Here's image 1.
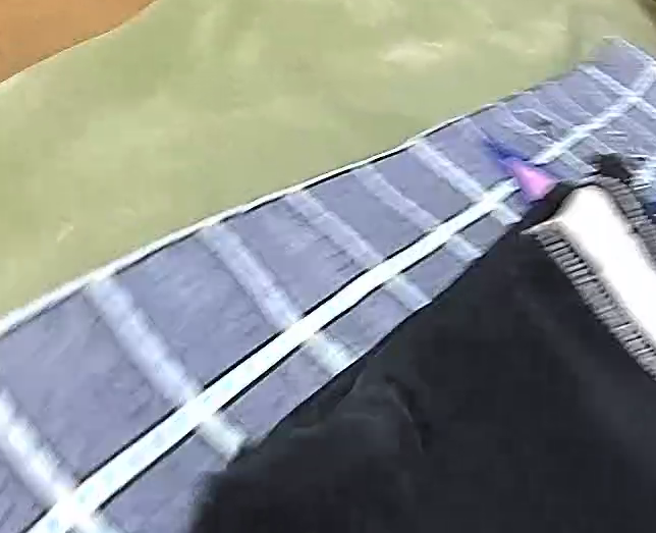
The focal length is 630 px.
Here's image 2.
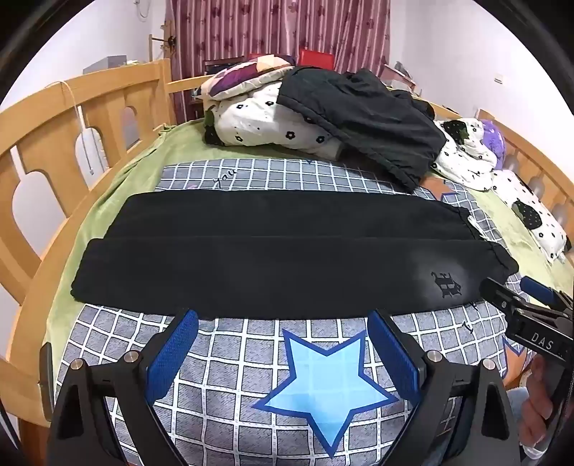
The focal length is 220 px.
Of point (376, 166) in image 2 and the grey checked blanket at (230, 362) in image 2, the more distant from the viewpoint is point (376, 166) in image 2.
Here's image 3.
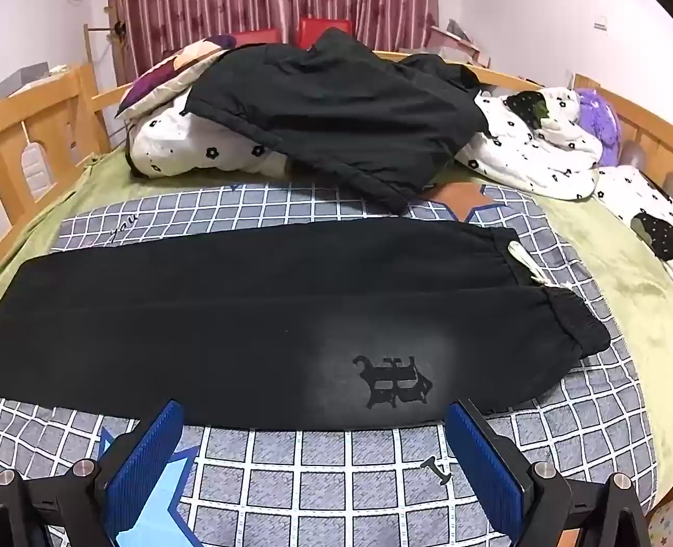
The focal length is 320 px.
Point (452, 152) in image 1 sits 253 mm from the camera.
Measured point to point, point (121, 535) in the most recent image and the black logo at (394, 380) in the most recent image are 287 mm apart.
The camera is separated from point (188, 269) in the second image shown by 321 mm.
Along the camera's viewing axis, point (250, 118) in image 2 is 565 mm out.
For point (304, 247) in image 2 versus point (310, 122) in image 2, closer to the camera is point (304, 247) in image 2.
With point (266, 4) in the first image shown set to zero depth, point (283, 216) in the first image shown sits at -136 mm.
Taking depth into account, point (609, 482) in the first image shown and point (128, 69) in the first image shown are 225 mm apart.
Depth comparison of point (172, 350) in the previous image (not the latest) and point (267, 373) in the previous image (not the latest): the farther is point (267, 373) in the previous image (not the latest).
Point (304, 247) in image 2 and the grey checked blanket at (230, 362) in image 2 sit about 206 mm from each other.
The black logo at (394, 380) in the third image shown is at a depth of 275 mm.
